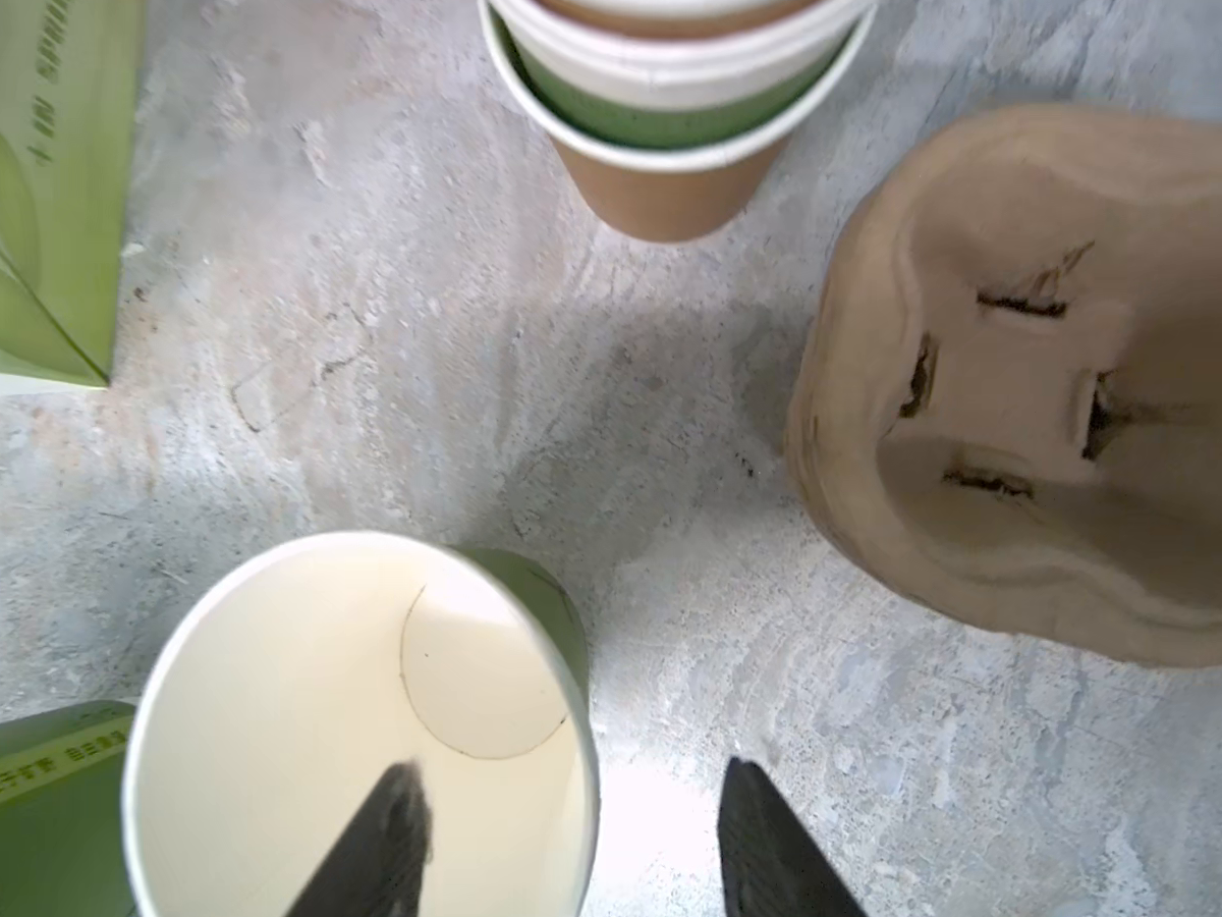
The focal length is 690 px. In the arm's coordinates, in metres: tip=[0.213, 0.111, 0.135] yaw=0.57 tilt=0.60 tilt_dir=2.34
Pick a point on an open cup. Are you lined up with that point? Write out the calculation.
Open cup: at (304, 707)
Spot straight below the gripper: (615, 624)
Offset right in the picture ≈ -0.075 m
Offset up in the picture ≈ -0.010 m
Picture right, in the arm's axes = (cos(yaw), sin(yaw)) = (cos(0.57), sin(0.57)) = (0.842, 0.540)
Picture up, in the arm's axes = (-sin(yaw), cos(yaw)) = (-0.540, 0.842)
Move = offset right × picture right + offset up × picture up = -0.075 × (0.842, 0.540) + (-0.010) × (-0.540, 0.842) = (-0.058, -0.049) m
New position = tip + move = (0.213, 0.111) + (-0.058, -0.049) = (0.155, 0.062) m
Length of the move = √((-0.058)² + (-0.049)²) = 0.076 m
Lined up (within 0.02 m)? 0.076 ≥ 0.02, so no
